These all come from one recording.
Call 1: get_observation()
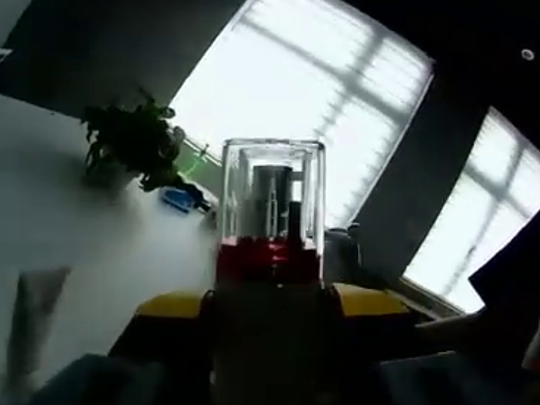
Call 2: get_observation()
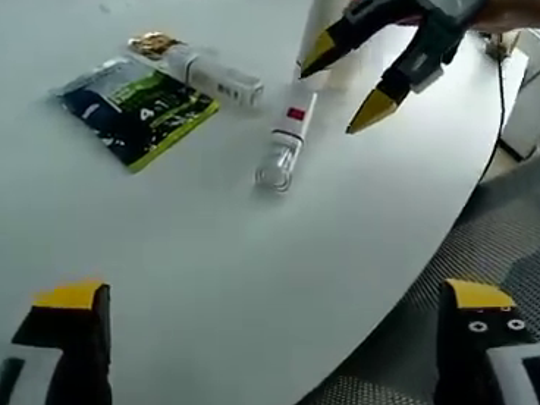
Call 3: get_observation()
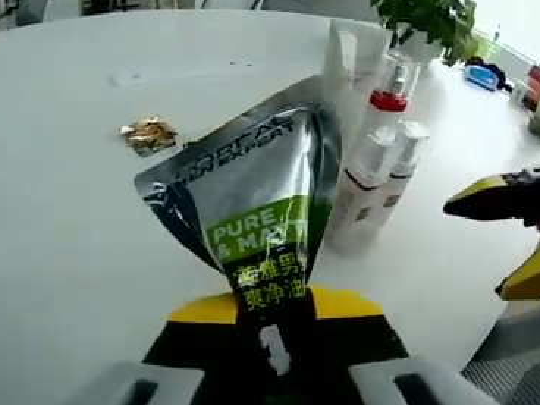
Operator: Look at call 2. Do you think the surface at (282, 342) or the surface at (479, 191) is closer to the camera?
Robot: The surface at (282, 342).
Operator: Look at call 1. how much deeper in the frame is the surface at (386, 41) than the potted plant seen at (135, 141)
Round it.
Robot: 1.4 m.
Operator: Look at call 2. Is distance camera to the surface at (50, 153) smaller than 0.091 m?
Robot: No.
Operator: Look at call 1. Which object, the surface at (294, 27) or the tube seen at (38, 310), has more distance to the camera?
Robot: The surface at (294, 27).
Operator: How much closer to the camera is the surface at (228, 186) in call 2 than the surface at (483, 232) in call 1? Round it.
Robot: 2.1 m.
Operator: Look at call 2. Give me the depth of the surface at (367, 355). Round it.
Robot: 0.2 m.
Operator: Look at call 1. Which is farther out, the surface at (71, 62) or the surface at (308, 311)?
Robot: The surface at (71, 62).
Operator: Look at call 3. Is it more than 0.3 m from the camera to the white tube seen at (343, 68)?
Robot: No.
